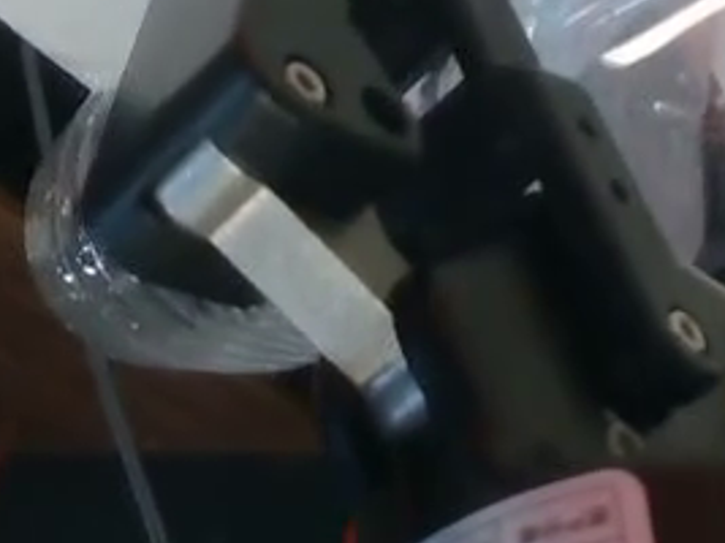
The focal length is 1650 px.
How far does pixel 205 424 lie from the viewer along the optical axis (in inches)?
49.52

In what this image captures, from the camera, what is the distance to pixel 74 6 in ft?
2.198

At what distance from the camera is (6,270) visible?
1050mm

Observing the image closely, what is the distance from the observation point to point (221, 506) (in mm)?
1310

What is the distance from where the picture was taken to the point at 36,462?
1.429 metres
